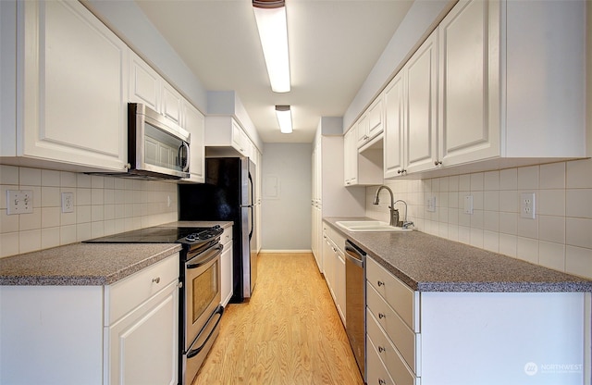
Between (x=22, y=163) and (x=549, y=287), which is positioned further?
(x=22, y=163)

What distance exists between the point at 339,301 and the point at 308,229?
3.12m

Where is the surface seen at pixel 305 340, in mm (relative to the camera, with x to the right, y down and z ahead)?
(81, 1225, 2236)

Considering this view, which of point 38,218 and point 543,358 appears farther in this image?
point 38,218

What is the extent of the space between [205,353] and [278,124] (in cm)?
326

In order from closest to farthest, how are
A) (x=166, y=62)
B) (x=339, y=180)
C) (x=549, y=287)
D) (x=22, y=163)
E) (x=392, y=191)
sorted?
(x=549, y=287) → (x=22, y=163) → (x=166, y=62) → (x=392, y=191) → (x=339, y=180)

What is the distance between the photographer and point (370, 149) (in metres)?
2.95

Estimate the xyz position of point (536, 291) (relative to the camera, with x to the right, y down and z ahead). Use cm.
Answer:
(84, 35, 94)

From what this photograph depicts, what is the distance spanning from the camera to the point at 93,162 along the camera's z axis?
53.2 inches

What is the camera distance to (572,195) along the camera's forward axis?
3.37 ft

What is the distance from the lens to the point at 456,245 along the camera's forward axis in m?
1.58

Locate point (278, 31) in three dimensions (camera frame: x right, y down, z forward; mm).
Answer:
(-110, -1033, 1734)

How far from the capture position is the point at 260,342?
7.21 feet

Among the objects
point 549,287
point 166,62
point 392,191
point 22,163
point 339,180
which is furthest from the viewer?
point 339,180

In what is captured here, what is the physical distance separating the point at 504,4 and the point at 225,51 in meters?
1.83

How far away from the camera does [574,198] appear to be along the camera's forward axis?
3.34ft

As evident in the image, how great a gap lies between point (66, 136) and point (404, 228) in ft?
7.59

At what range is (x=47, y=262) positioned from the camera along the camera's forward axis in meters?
1.17

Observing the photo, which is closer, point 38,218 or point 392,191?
point 38,218

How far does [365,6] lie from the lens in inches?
64.8

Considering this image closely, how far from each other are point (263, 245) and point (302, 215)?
1051 millimetres

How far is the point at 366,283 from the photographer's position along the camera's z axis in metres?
1.59

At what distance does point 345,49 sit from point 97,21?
1.61 m
